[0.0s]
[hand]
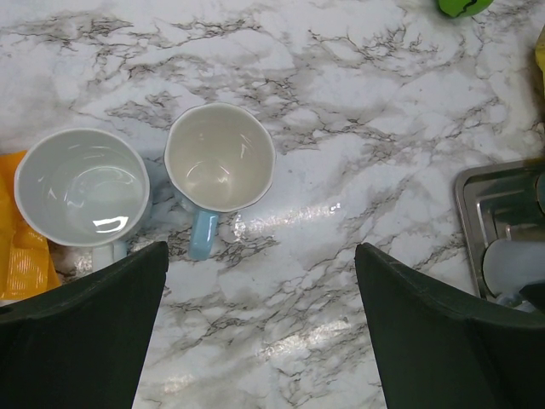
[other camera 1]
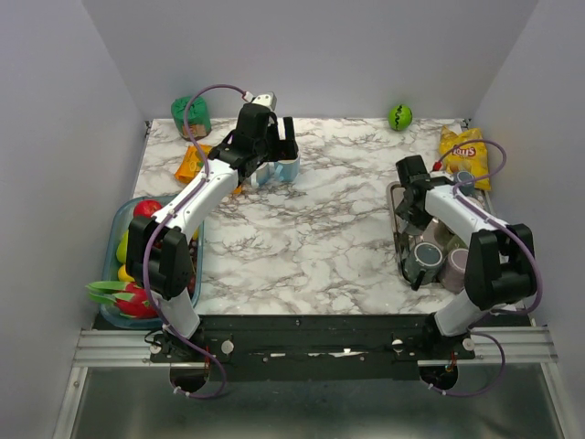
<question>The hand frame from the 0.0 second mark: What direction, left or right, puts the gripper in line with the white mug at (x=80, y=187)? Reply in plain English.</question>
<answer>Confirmed: left.</answer>
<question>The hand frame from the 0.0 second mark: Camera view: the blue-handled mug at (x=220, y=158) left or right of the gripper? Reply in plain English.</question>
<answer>Left for the blue-handled mug at (x=220, y=158).</answer>
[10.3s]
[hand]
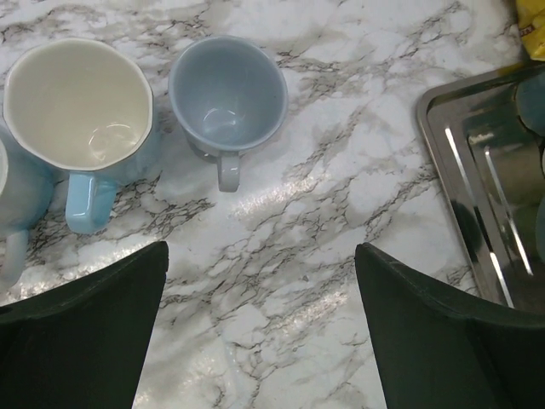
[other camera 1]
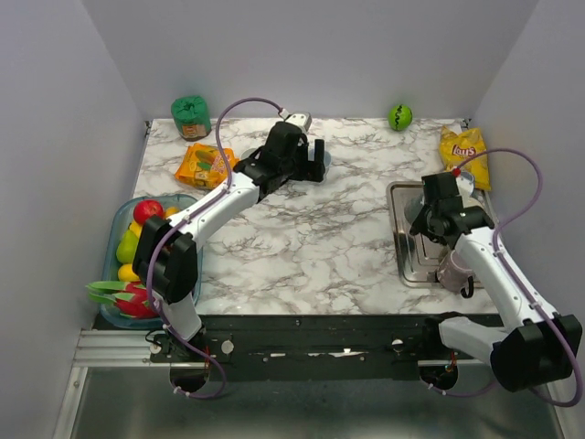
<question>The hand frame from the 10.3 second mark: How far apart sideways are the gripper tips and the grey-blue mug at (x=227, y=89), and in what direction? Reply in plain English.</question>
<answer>Estimate: 1.3 inches to the left.</answer>
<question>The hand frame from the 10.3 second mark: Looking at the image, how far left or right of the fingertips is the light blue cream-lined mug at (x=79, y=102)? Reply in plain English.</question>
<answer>About 5.3 inches to the left.</answer>
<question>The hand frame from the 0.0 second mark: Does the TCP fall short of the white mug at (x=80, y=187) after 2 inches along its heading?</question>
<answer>yes</answer>
